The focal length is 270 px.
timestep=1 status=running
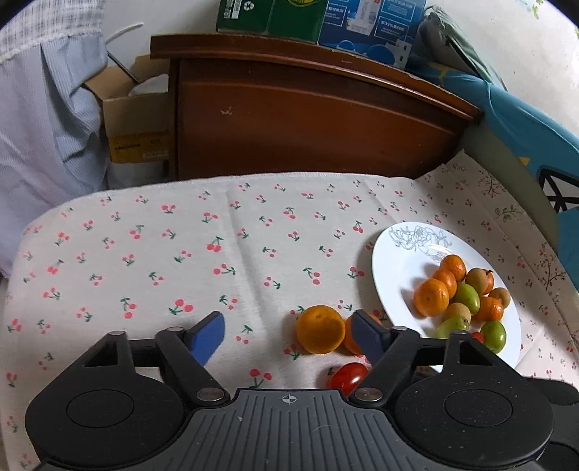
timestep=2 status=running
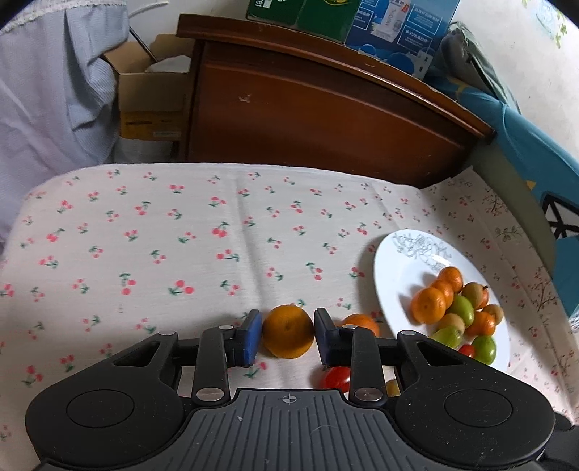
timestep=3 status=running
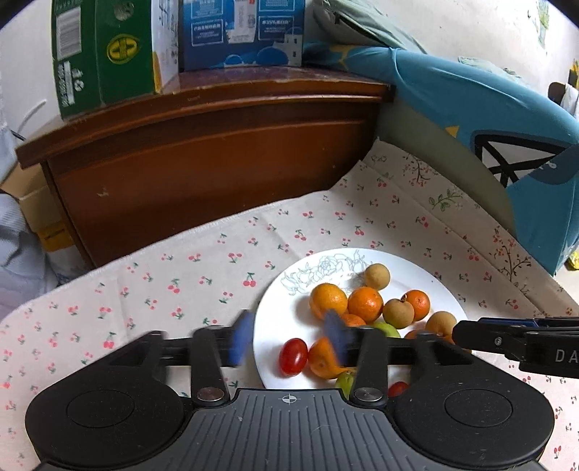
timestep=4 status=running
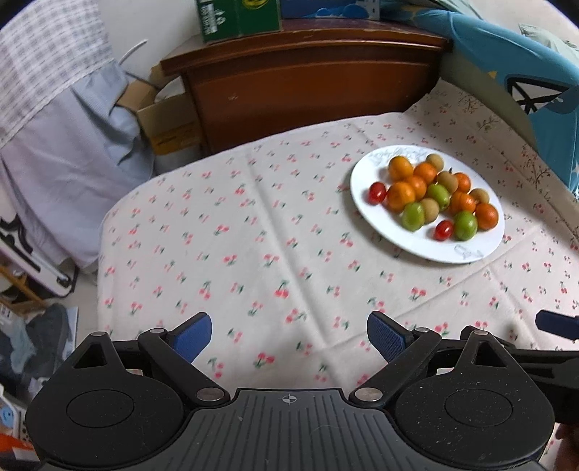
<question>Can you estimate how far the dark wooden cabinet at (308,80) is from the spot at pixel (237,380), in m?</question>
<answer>0.432 metres</answer>
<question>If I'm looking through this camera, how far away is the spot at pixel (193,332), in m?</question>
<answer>0.116 metres</answer>
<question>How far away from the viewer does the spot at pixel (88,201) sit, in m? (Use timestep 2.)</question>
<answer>0.201 metres</answer>
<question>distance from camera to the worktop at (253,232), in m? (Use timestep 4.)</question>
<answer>0.299 metres</answer>
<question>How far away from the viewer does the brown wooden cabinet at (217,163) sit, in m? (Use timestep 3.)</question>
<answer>0.313 metres</answer>
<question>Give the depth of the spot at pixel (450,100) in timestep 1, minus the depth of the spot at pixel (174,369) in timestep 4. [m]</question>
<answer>0.237 metres</answer>
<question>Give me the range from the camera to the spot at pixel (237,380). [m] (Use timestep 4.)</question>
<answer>0.206 metres</answer>
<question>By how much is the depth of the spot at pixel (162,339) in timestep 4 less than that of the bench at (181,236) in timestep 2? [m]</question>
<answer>0.119 metres</answer>
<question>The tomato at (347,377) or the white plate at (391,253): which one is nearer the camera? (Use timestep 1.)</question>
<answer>The tomato</answer>
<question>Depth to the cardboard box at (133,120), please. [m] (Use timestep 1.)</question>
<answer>0.367 metres</answer>
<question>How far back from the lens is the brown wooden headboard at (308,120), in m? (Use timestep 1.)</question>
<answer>0.324 metres</answer>
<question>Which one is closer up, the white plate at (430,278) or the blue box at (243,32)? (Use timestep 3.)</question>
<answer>The white plate</answer>
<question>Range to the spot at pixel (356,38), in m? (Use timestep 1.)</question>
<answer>0.420 metres</answer>
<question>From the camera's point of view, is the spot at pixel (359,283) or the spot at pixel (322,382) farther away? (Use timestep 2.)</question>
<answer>The spot at pixel (359,283)</answer>
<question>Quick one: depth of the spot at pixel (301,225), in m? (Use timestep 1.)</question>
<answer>0.274 metres</answer>
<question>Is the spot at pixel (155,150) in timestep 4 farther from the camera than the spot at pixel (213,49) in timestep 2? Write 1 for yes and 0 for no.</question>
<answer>1</answer>
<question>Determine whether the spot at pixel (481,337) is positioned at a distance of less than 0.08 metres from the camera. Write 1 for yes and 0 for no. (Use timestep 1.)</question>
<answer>0</answer>
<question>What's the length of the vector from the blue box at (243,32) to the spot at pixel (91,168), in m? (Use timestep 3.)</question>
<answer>0.371 metres</answer>
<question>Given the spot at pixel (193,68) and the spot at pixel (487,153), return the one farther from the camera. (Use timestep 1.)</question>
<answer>The spot at pixel (487,153)</answer>
